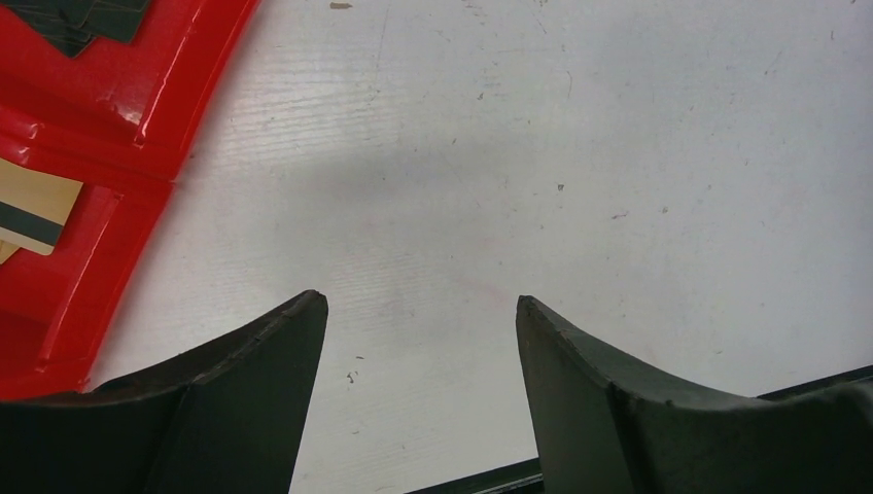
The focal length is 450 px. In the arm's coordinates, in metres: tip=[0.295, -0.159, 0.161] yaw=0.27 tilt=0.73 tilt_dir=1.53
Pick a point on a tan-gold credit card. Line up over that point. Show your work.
Tan-gold credit card: at (37, 195)
Going straight down, the gripper lands at: (367, 234)
Offset right in the picture: about -0.176 m
Offset up in the picture: about 0.028 m
Picture right, in the arm's axes = (cos(yaw), sin(yaw)) = (cos(0.27), sin(0.27)) = (0.964, 0.267)
Picture up, in the arm's axes = (-sin(yaw), cos(yaw)) = (-0.267, 0.964)
Move = offset right * picture right + offset up * picture up = -0.176 * (0.964, 0.267) + 0.028 * (-0.267, 0.964) = (-0.177, -0.020) m
Target = tip + move = (0.295, -0.159) + (-0.177, -0.020) = (0.118, -0.179) m
Length of the move = sqrt((-0.177)^2 + (-0.020)^2) = 0.178 m
Lined up before the move (within 0.02 m)? 0.178 >= 0.02, so no
